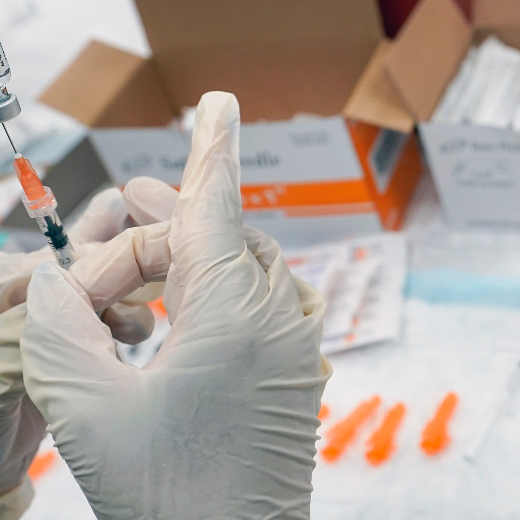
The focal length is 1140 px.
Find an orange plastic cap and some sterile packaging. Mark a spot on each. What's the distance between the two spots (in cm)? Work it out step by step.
Orange plastic cap: pixel (347, 429), depth ~ 63.5 cm
Sterile packaging: pixel (357, 288), depth ~ 71.7 cm
Gap in the image plane ~ 7.8 cm
Depth gap = 71.7 - 63.5 = 8.2 cm
Distance = sqrt(gap in the image plane**2 + depth gap**2) = sqrt(7.8**2 + 8.2**2) = 11.3 cm
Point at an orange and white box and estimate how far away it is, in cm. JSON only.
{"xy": [282, 174], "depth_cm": 74.9}
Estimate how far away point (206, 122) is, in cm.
49.8
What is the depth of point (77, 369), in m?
0.477
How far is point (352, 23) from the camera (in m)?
0.746
